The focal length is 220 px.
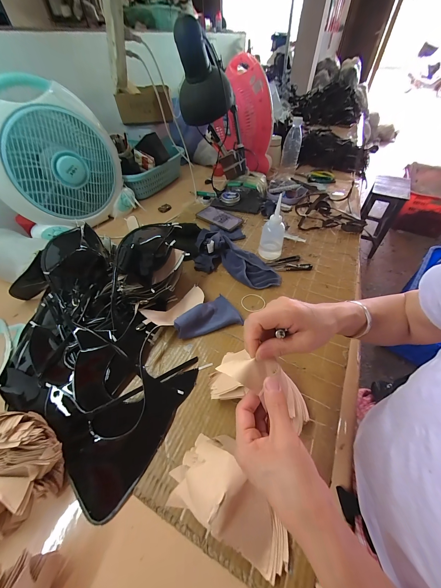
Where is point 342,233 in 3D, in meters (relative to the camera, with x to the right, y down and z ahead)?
(0.384, -0.189, 0.681)

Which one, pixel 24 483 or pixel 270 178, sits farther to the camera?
pixel 270 178

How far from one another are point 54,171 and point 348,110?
1.872m

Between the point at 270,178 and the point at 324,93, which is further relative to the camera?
the point at 324,93

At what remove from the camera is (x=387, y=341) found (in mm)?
352

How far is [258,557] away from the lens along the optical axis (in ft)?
0.844

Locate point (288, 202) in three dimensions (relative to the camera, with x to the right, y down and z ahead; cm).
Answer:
(25.1, -33.8, 80.1)

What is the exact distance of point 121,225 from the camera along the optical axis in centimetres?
81.2

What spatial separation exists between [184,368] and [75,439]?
0.218m

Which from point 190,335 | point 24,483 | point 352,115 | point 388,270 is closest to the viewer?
point 24,483

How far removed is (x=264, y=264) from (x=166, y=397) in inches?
15.94

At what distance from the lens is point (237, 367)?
23.5cm

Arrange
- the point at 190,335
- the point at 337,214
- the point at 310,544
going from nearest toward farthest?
the point at 310,544 < the point at 190,335 < the point at 337,214

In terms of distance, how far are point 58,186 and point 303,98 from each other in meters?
1.917

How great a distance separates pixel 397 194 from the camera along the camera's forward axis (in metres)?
1.474

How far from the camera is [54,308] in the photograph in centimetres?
45.4

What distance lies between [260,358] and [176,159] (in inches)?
36.76

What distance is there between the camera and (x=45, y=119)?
1.771 feet

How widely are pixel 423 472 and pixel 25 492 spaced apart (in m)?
0.448

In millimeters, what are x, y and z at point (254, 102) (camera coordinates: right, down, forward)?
(128, -727, 821)

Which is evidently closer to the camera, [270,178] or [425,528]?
[425,528]

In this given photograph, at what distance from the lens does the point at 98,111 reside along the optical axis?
0.772 m

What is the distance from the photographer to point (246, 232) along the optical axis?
2.303 feet
